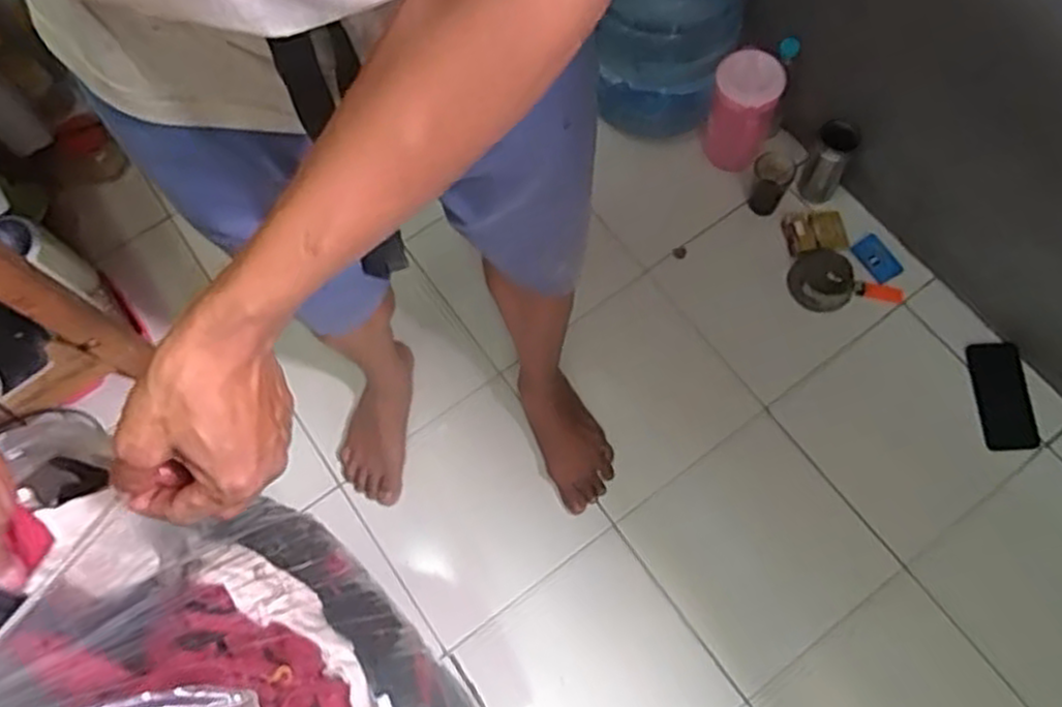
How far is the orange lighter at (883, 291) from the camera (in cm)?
125.1
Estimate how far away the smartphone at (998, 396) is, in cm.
118.3
